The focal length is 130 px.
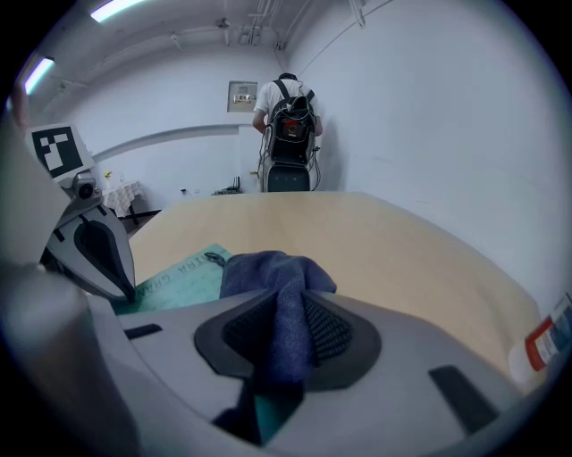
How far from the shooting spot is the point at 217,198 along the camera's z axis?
50.2 centimetres

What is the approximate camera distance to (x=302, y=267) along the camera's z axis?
0.377 feet

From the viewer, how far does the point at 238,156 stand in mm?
2233

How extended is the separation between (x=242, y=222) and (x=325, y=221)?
218mm

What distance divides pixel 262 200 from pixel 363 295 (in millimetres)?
439

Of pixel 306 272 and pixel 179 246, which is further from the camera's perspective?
pixel 179 246

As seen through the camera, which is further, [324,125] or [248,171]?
[248,171]

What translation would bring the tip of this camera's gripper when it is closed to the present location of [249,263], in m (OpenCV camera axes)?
(-0.032, -0.013, 0.022)

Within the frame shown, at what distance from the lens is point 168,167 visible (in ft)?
5.931

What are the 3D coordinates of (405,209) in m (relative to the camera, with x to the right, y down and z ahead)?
(0.568, -0.072, 0.532)

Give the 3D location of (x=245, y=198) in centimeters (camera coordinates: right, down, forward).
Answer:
(-17.0, -10.0, 51.1)

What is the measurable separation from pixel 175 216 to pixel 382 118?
1.111 metres

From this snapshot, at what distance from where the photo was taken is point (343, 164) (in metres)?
0.983

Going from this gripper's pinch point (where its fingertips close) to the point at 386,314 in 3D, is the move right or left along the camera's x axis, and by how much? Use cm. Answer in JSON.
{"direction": "right", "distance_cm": 6.2}

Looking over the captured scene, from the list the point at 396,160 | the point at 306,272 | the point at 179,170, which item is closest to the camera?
the point at 306,272

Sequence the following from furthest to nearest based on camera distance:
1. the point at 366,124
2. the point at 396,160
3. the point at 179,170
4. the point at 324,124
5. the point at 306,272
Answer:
the point at 179,170 > the point at 324,124 > the point at 366,124 > the point at 396,160 > the point at 306,272

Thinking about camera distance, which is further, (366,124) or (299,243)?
(366,124)

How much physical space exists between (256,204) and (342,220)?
11.09 inches

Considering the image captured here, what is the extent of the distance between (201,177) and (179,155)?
569 mm

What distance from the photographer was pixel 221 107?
5.664 feet

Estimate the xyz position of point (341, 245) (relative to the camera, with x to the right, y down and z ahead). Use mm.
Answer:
(109, 43, 263)

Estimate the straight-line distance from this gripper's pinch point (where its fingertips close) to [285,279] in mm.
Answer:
8

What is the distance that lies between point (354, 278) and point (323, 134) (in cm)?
139.8

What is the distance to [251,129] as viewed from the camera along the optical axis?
81.82 inches

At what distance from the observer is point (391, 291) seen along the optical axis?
0.158 m

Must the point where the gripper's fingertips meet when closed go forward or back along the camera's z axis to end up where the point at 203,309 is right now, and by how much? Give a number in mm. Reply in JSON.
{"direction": "back", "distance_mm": 46}

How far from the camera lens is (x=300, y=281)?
0.105 m
